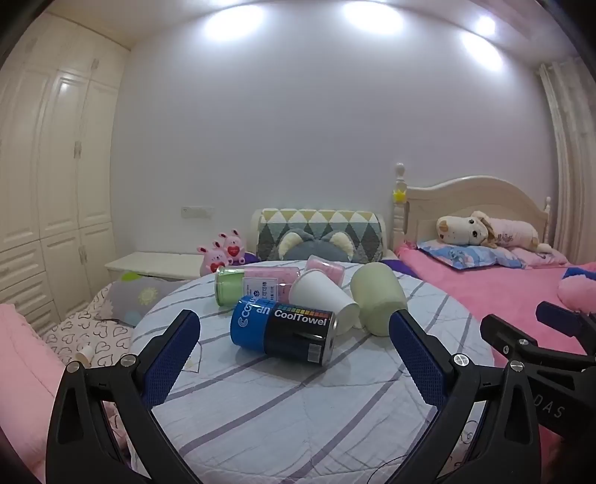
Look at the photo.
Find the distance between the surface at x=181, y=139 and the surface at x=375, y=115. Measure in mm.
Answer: 1274 millimetres
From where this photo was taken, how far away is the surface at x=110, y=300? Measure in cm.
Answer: 92.6 centimetres
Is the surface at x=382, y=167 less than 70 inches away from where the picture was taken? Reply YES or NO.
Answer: YES
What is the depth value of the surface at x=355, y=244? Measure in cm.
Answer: 114.7 centimetres
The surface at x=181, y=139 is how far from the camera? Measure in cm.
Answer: 132.9 centimetres
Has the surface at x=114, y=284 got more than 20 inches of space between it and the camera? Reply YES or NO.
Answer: YES
